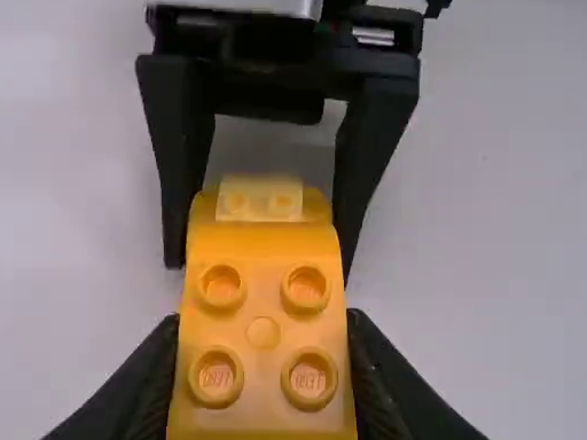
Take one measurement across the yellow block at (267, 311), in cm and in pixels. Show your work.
Actual span ~ 3.2 cm
Opposite edges: (180, 311), (344, 311)
Span in the image = 344 - 180 = 164 px
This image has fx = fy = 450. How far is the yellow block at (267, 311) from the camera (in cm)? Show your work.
Distance = focal length * actual span / span in the image = 450 * 3.2 / 164 = 8.8 cm
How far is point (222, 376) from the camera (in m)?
0.080
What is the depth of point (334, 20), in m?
0.153
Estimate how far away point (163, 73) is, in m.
0.155
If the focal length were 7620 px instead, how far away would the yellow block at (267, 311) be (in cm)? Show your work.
Distance = focal length * actual span / span in the image = 7620 * 3.2 / 164 = 148.7 cm
